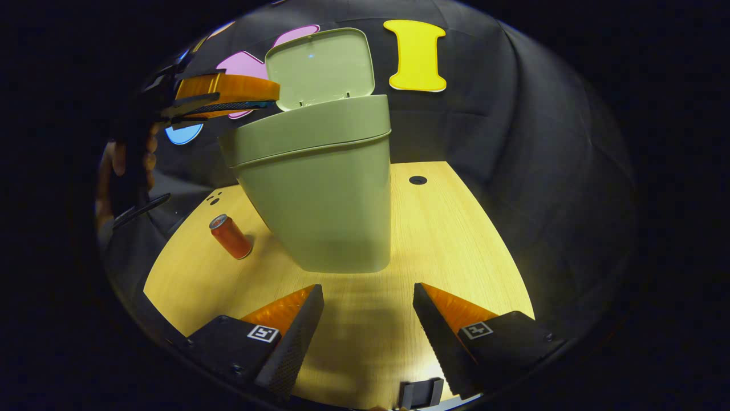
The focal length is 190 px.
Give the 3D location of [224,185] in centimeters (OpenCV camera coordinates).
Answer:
(-69.8, -14.8, 70.9)

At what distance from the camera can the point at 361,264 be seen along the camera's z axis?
28.7 cm

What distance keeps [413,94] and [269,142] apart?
45.9cm

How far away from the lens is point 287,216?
0.717 ft

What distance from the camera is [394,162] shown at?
2.084 feet

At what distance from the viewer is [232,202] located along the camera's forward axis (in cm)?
60.8

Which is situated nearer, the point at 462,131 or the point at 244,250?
the point at 244,250

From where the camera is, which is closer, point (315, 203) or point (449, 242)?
point (315, 203)

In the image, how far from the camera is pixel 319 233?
0.783 ft

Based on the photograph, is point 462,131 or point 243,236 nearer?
point 243,236

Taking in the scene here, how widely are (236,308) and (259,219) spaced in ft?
1.032

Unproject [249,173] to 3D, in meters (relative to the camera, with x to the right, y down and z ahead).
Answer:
(-0.130, -0.048, 0.173)

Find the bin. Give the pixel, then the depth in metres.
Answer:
[319, 194], 0.193 metres

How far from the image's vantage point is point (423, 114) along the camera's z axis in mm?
460

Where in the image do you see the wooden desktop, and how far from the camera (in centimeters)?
(456, 245), 32.6 centimeters

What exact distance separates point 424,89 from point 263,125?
472 millimetres

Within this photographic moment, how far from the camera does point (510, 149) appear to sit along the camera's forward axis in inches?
18.59

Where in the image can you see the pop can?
(231, 236)

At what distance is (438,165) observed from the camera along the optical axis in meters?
0.596

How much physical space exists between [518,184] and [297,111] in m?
0.707
